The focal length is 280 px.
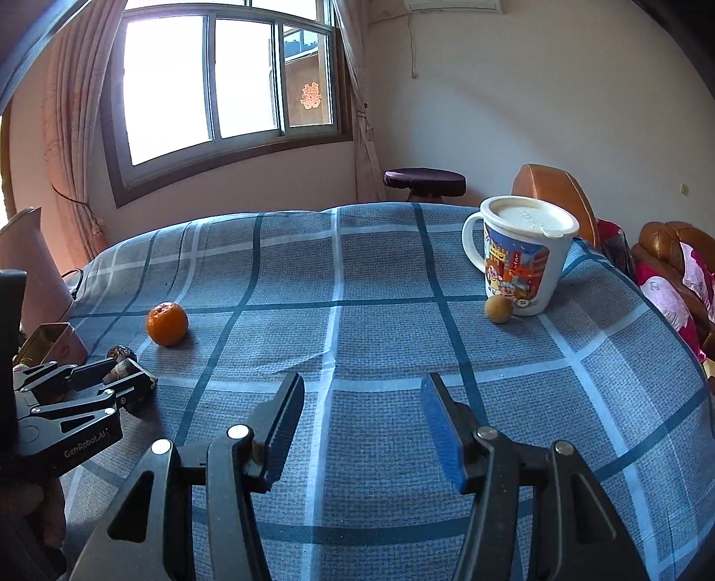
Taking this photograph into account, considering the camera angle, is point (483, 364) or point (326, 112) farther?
point (326, 112)

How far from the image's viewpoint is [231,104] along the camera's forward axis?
1124 mm

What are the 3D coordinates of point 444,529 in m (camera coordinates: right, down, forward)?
(0.044, 0.116, 0.104)

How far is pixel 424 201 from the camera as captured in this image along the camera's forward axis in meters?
1.823

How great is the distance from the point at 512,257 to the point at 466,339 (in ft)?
0.269

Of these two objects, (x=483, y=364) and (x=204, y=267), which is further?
(x=204, y=267)

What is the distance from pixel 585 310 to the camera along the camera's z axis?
19.7 cm

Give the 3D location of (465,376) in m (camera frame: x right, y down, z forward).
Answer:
(0.079, 0.051, 0.189)

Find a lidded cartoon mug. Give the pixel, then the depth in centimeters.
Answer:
[520, 257], 20.0 centimeters

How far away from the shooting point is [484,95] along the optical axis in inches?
59.52

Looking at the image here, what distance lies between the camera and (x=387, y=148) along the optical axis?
217.2 cm

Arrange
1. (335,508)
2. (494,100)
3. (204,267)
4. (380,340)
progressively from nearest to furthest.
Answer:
(335,508)
(380,340)
(204,267)
(494,100)

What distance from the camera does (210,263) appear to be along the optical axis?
32.9 centimetres

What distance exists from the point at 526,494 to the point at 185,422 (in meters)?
0.232

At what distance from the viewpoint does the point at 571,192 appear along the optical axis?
0.813 m

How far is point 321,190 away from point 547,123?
1891 millimetres

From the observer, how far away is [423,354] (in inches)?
8.22

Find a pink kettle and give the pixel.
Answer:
(31,267)

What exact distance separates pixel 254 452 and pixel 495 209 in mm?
266

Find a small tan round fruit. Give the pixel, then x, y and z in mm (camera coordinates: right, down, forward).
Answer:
[498, 308], at (125, 0, 226)
